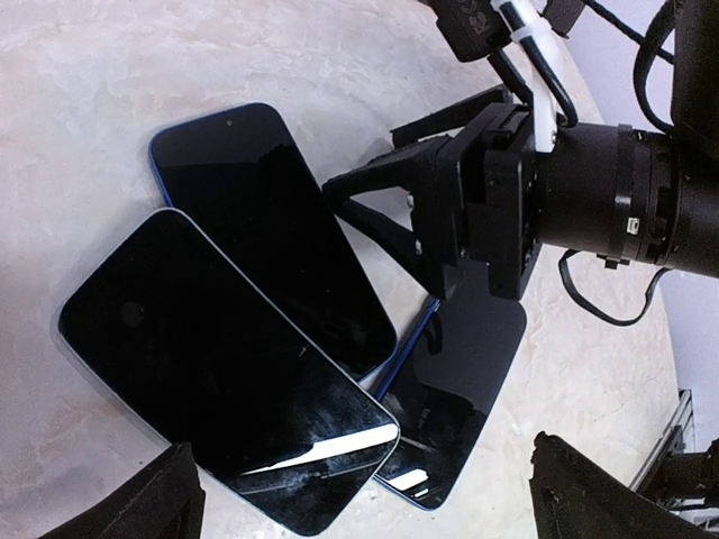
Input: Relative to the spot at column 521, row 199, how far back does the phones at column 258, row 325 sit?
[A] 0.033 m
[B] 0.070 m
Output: A
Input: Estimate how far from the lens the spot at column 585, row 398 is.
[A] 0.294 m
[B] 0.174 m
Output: A
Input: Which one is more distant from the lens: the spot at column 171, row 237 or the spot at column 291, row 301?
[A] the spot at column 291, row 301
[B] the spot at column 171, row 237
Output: A
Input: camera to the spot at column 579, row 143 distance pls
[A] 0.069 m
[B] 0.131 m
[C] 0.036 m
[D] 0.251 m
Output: B
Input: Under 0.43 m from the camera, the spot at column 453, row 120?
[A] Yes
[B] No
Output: A
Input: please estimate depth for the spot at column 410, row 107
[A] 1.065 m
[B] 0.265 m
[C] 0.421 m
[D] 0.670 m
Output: B
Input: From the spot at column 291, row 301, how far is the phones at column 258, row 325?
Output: 0.022 m
